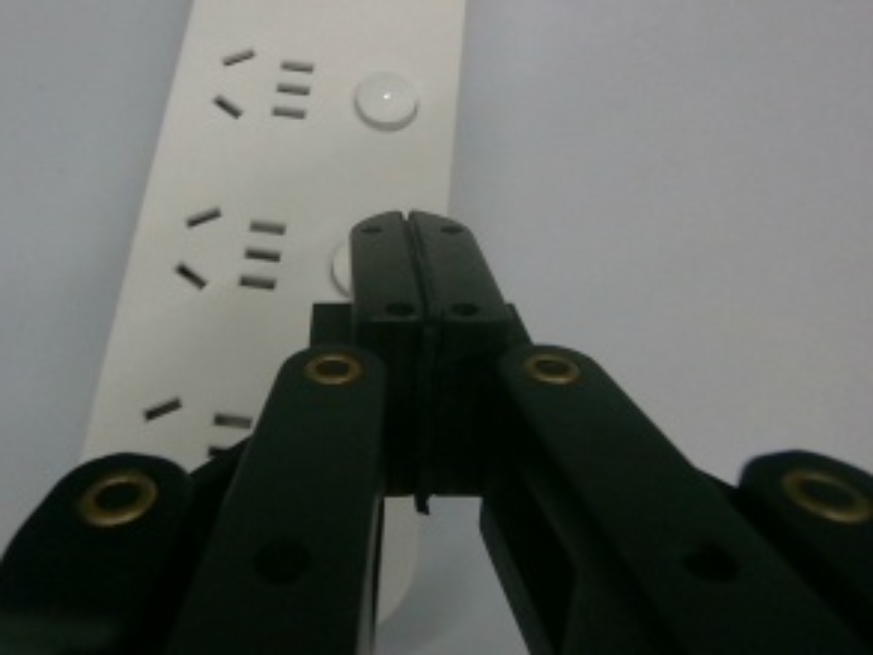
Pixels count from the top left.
> Distance of the white power strip at [305, 141] from the lens? (Unit: m)
about 0.150 metres
> How much is the width of the round white button at [385, 93]? (Unit: m)
about 0.014 metres
> Can you measure the white power strip at [305, 141] to the round white button at [385, 93]? (Unit: m)
about 0.022 metres
> How much distance separates the camera from the round white button at [385, 93]? (Unit: m)
about 0.152 metres
